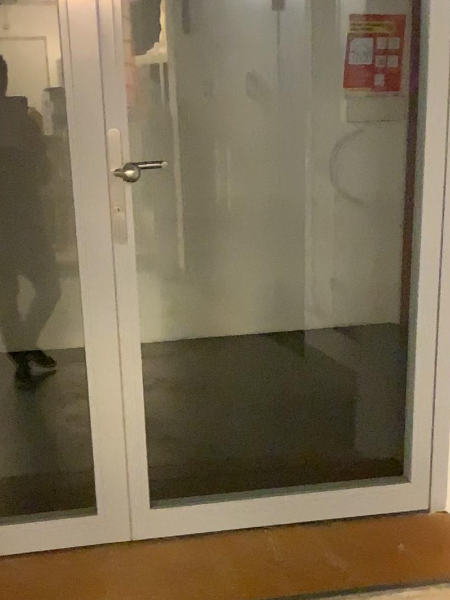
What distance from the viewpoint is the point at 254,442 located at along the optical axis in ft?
10.6

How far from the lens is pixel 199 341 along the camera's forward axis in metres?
4.76

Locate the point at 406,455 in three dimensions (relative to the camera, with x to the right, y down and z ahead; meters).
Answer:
(0.54, 0.46, 2.69)

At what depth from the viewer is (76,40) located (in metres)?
2.19

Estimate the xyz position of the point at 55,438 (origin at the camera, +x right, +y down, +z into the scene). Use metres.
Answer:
(-0.66, 0.54, 3.43)

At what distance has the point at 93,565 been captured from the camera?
241cm

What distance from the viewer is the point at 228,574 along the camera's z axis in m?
2.35

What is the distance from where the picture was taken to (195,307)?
4721mm

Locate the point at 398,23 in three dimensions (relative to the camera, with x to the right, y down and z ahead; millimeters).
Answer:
(855, -1364, 4645)

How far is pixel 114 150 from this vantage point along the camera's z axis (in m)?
2.27

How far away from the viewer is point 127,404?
7.87ft

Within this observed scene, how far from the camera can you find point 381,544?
2496 mm

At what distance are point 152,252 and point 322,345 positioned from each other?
1042 millimetres

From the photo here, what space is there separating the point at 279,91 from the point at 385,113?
57 centimetres
